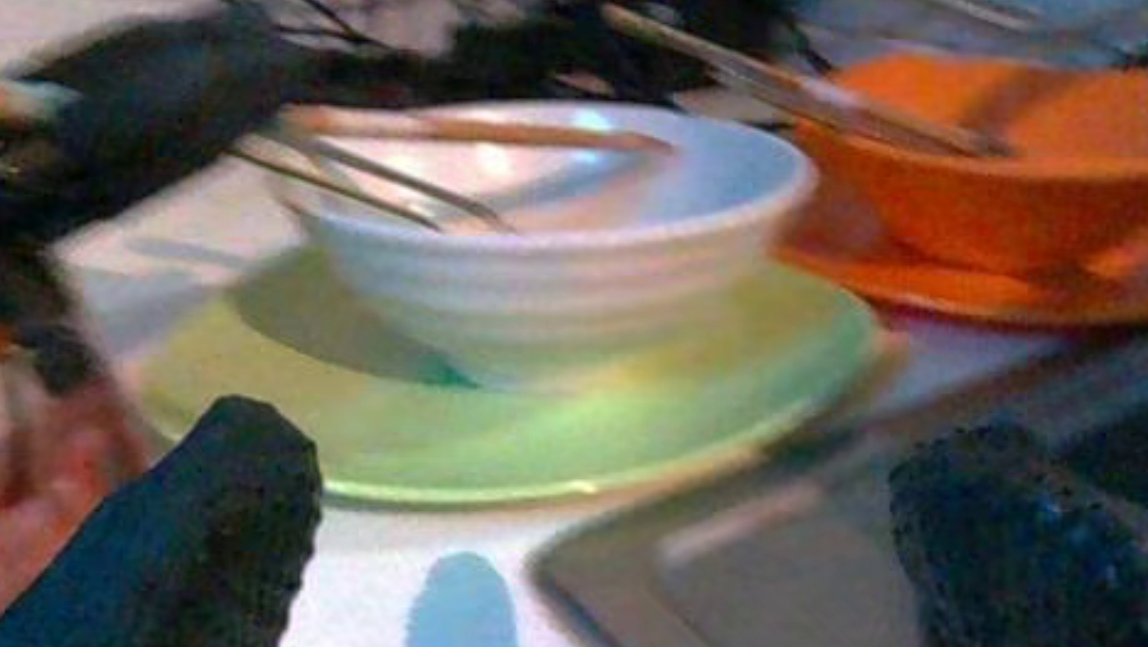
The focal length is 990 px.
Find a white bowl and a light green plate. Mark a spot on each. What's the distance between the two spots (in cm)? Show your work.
White bowl: at (630, 244), depth ~ 24.1 cm
Light green plate: at (404, 431), depth ~ 28.0 cm
Difference across the image ~ 7.7 cm
Depth difference = 28.0 - 24.1 = 3.9 cm
Straight-line distance = sqrt(difference across the image**2 + depth difference**2) = sqrt(7.7**2 + 3.9**2) = 8.6 cm
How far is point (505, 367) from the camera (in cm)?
28.6
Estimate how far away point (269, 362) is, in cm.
32.1
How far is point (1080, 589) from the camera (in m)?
0.073
